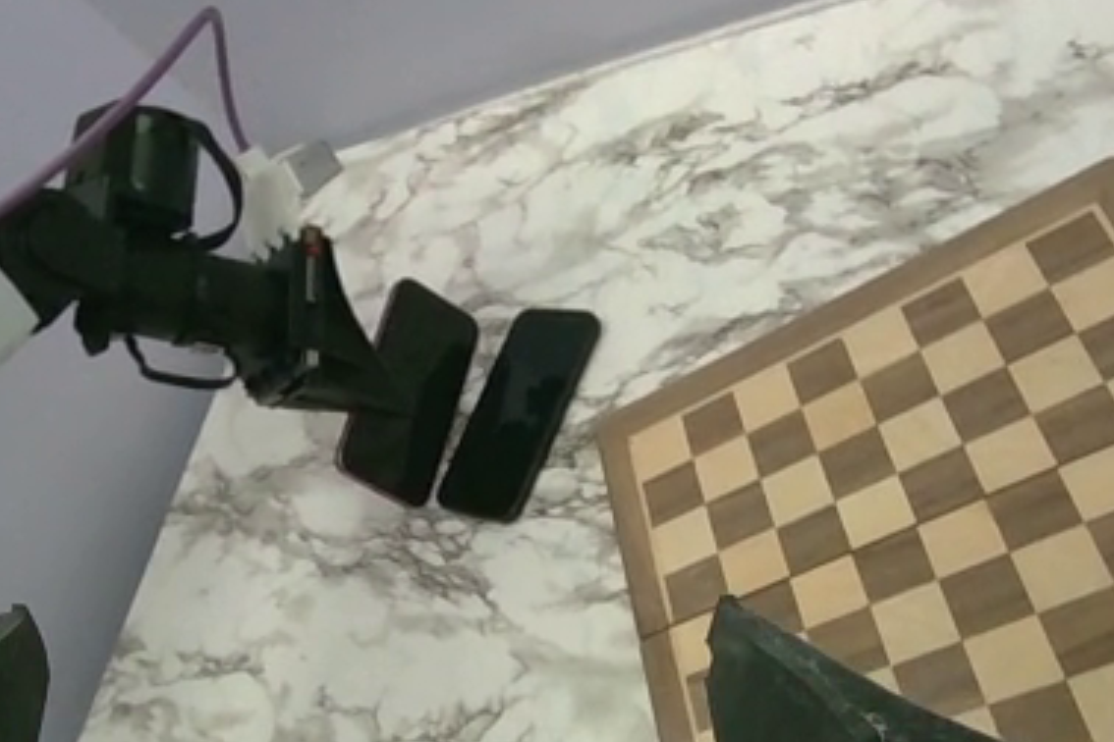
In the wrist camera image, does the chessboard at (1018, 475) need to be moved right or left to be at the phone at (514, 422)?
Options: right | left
left
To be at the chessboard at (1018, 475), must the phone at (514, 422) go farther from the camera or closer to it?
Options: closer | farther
closer
